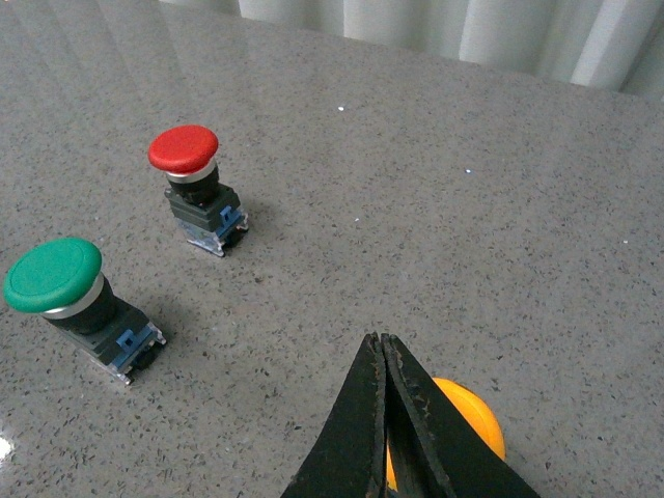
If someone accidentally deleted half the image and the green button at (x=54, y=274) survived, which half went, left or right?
Right.
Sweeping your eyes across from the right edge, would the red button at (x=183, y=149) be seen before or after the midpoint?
After.
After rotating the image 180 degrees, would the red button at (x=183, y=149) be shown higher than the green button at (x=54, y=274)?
No.
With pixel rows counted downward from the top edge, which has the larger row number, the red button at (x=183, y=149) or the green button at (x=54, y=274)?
The green button.
